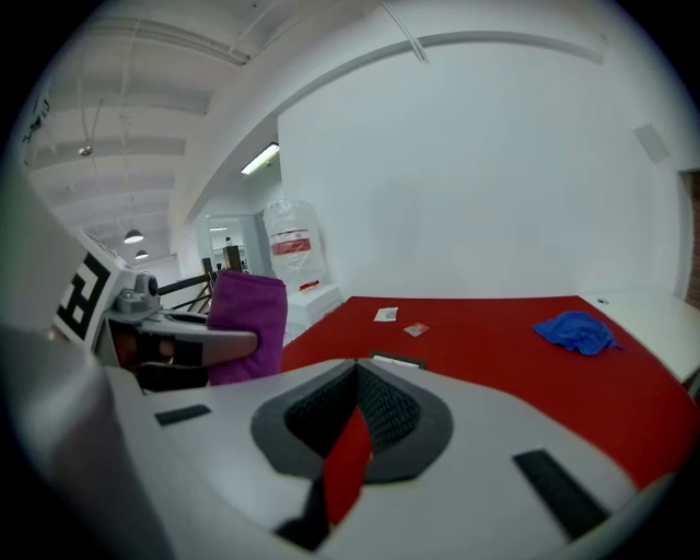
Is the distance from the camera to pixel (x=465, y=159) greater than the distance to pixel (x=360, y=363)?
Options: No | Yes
Yes
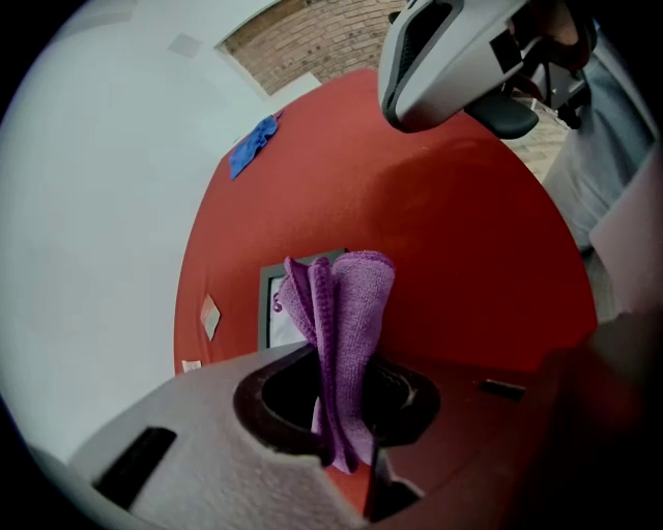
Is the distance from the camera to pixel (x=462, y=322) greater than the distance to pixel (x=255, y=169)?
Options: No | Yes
No
